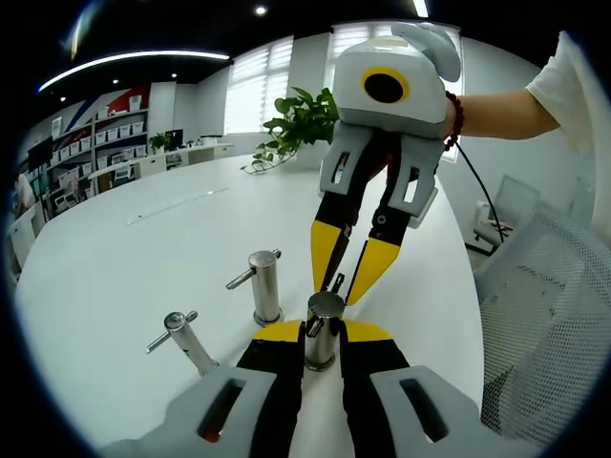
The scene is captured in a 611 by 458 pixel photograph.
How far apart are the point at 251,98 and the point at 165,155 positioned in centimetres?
182.8

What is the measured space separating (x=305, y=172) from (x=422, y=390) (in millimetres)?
757

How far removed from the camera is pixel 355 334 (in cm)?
8.8

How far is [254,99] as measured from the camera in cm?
285.6

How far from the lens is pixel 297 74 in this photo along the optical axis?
7.349 feet

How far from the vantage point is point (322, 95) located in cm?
68.9

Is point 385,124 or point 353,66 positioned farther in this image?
point 385,124

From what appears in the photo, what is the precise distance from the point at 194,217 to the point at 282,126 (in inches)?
20.65

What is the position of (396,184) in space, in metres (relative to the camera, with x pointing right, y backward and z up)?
(0.050, -0.122, 0.031)

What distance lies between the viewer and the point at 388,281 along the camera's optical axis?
0.720 feet

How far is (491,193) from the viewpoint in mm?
1607

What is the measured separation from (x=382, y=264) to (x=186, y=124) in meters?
5.642

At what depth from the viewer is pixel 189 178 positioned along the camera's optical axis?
598 mm

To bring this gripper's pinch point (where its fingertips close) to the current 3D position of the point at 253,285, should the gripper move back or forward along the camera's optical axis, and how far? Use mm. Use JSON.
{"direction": "forward", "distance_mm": 20}

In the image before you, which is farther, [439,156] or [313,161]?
[313,161]

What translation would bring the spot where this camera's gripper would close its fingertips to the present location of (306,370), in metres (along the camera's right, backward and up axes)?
(-0.013, -0.004, -0.040)

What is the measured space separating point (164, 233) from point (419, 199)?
0.353 metres

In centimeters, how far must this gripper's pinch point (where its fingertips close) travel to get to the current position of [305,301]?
7.1

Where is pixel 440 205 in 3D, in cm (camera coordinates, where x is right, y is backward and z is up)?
(38.0, -54.9, 8.6)

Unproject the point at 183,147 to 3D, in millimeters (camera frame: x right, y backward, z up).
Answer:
(-2361, -2691, 1486)

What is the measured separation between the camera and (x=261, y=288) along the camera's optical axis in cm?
13.5

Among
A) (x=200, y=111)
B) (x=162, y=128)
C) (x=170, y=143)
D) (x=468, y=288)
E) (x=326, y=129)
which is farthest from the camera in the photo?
(x=200, y=111)

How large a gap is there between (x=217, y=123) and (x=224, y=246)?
14.908 feet

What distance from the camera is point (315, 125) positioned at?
26.90 inches

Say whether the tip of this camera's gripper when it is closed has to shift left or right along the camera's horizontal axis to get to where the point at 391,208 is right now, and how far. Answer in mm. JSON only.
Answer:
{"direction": "right", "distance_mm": 41}

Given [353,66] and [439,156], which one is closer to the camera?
[353,66]

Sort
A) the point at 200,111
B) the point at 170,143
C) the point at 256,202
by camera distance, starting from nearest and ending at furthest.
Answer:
the point at 256,202
the point at 170,143
the point at 200,111
